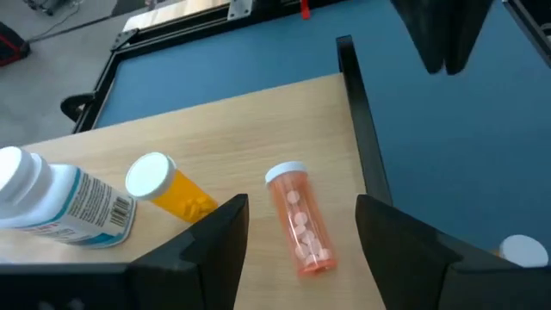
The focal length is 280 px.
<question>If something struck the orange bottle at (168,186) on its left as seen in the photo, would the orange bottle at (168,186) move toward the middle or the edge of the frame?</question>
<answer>the middle</answer>
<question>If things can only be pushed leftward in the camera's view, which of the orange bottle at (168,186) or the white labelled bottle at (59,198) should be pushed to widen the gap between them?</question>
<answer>the white labelled bottle</answer>
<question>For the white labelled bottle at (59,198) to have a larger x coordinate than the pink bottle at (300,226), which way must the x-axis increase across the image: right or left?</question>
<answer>left</answer>
